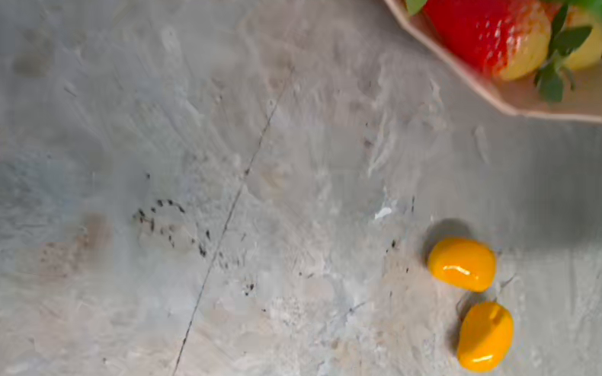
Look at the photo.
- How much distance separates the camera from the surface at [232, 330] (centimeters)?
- I'd say 21.5 cm.
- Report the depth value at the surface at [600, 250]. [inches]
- It's about 13.2 in away.
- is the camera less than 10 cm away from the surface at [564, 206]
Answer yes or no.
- no
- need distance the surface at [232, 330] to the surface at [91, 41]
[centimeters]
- It's about 11.9 cm.
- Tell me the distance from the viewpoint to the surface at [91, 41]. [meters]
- Maybe 0.207 m.
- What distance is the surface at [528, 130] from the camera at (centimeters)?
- It's 31.5 cm away.
